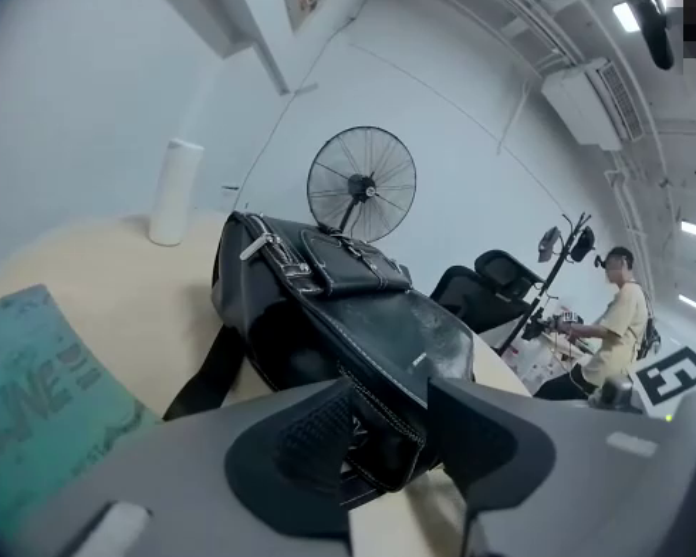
In this photo, of the bag at (358, 301) and pixel (385, 103), the one closer to the camera is the bag at (358, 301).
In the depth comparison of pixel (402, 225) and pixel (263, 250), the closer one is pixel (263, 250).
The straight-line distance between the bag at (358, 301) and pixel (472, 272) is seventy-eight centimetres.
When pixel (441, 83) and pixel (510, 166) are compared by camera distance, the farther is pixel (510, 166).
